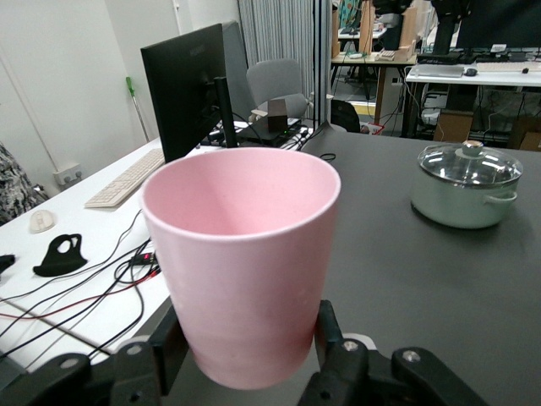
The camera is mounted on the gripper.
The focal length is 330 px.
<question>The spot at pixel 106,32 from the cup at 245,254, distance?</question>
<answer>276.1 centimetres</answer>
<question>In this picture, how far from the camera is the spot at pixel 412,149?</question>
<answer>122.3 centimetres</answer>
<question>I'd like the distance from the camera to the spot at pixel 106,32.</question>
<answer>227.2 centimetres</answer>
